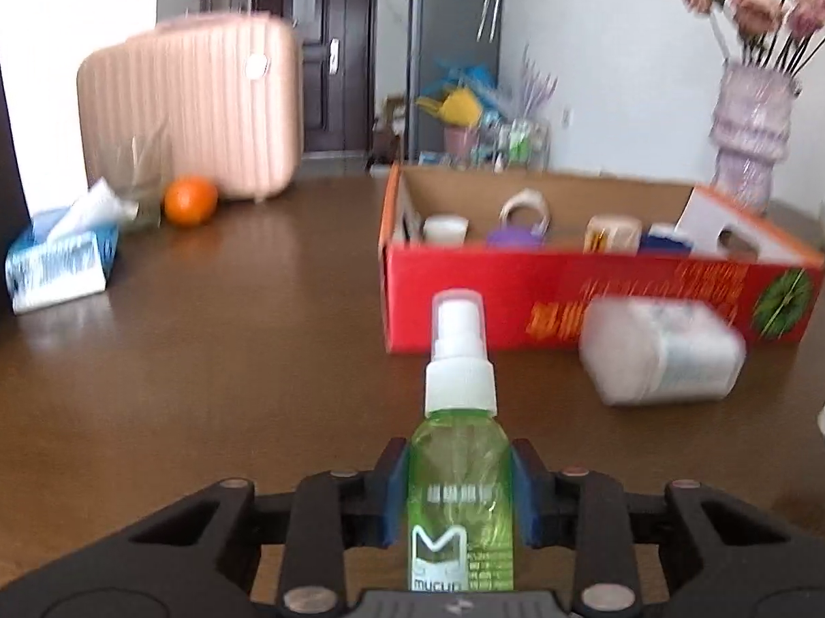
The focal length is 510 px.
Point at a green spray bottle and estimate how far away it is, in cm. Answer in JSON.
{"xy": [458, 453], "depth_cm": 13.5}
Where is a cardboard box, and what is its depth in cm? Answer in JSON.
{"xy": [765, 287], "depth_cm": 31.1}
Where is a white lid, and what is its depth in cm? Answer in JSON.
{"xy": [458, 373], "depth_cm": 14.7}
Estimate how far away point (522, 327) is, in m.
0.312
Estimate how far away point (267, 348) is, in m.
0.309
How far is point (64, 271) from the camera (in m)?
0.343
